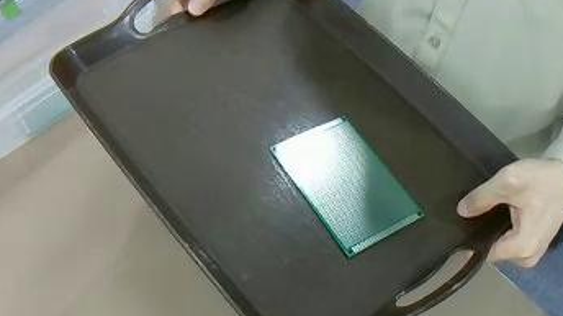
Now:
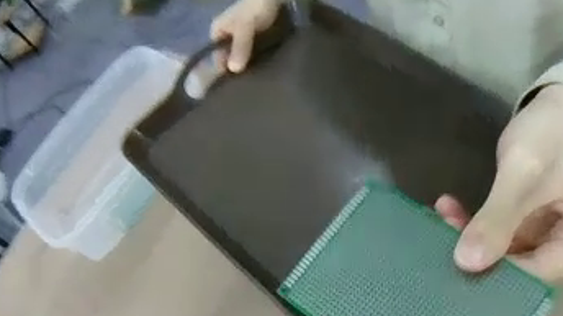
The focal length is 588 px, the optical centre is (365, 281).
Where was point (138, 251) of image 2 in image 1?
[37, 162]
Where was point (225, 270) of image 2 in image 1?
[122, 207]
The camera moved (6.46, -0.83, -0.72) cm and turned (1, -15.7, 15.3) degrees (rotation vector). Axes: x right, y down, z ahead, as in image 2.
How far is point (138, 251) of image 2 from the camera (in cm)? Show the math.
In image 1: (37, 162)
Lens distortion: too large to triangulate
Depth ~ 82.2 cm
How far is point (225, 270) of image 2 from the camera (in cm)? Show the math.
In image 1: (122, 207)
Lens distortion: too large to triangulate
Depth ~ 76.9 cm
